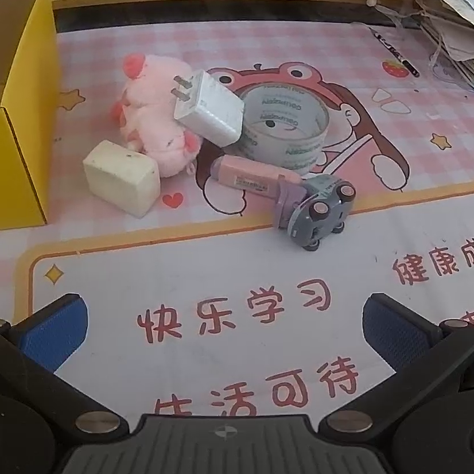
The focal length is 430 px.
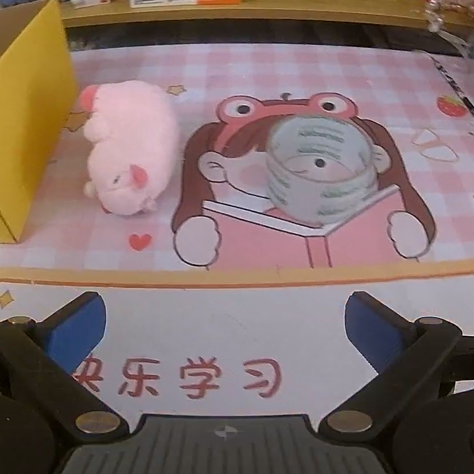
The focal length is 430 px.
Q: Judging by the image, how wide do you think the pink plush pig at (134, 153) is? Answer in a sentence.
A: My estimate is 6.8 cm.
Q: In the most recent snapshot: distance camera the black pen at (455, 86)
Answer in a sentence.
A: The camera is 43.7 cm from the black pen at (455, 86).
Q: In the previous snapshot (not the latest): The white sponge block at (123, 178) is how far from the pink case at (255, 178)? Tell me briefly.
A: About 10.4 cm.
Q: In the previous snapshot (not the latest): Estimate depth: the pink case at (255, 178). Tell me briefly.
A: Roughly 34.0 cm from the viewpoint.
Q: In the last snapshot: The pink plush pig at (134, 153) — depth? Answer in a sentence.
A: The depth is 29.6 cm.
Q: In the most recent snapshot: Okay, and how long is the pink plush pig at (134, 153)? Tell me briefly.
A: Best guess, 10.1 cm.
